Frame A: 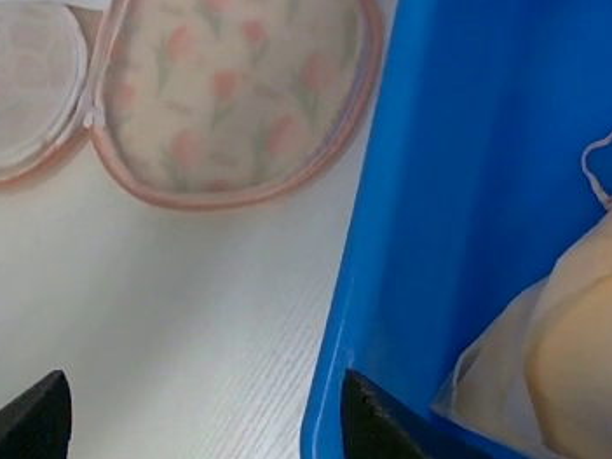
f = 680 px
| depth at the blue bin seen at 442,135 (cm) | 34 |
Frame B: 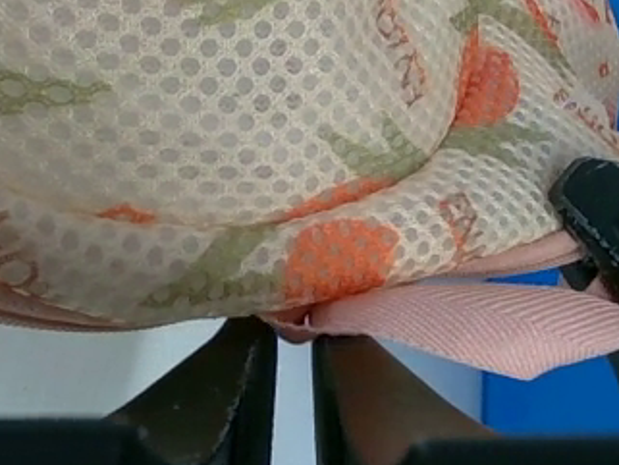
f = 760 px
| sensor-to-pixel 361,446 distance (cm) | 7 |
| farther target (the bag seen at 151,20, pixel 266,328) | pixel 266,328 |
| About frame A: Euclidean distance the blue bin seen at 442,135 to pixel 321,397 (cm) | 14 |
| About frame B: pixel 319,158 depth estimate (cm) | 11 |
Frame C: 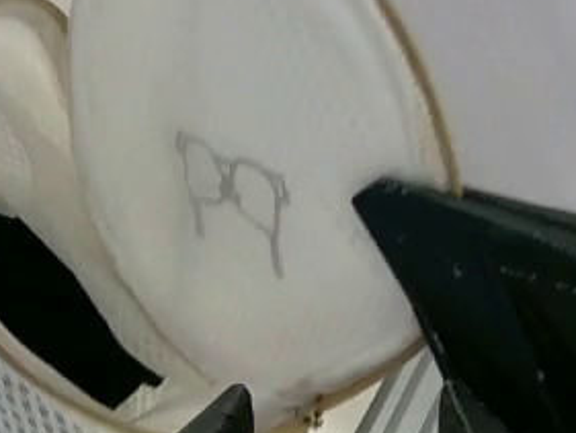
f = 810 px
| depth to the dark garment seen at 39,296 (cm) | 34 |
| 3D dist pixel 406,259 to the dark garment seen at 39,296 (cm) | 20 |
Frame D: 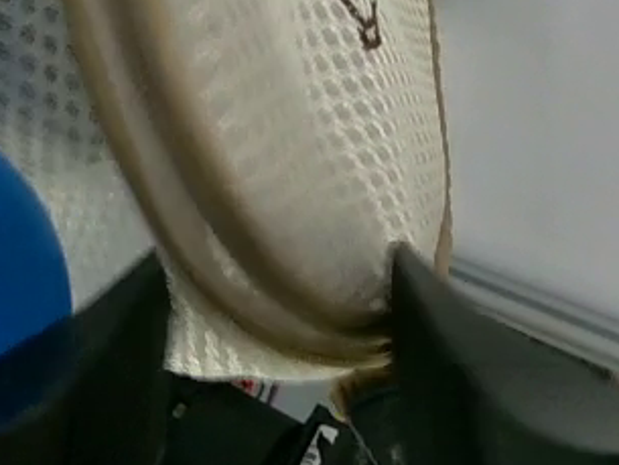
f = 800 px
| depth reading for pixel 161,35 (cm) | 10 |
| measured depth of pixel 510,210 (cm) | 66 |
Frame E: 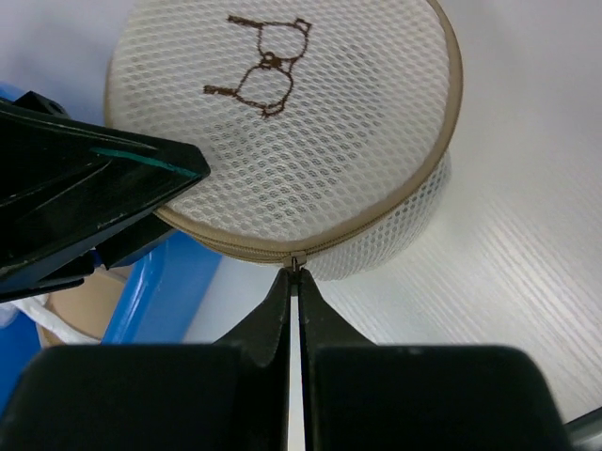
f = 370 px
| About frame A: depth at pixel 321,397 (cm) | 27 |
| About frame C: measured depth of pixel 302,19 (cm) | 20 |
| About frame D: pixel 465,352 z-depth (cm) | 9 |
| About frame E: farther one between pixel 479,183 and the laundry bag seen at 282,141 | pixel 479,183 |
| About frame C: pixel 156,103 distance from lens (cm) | 25 |
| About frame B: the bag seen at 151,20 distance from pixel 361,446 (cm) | 5 |
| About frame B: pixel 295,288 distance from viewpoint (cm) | 10 |
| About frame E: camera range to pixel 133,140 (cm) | 14 |
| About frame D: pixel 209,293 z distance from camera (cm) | 12 |
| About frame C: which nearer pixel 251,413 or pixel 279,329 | pixel 251,413 |
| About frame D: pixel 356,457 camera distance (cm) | 35 |
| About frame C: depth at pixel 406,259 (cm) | 20 |
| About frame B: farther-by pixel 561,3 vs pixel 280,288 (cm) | 6 |
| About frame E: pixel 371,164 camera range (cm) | 15 |
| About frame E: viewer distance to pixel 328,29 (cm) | 17 |
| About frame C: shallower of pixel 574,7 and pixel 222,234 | pixel 222,234 |
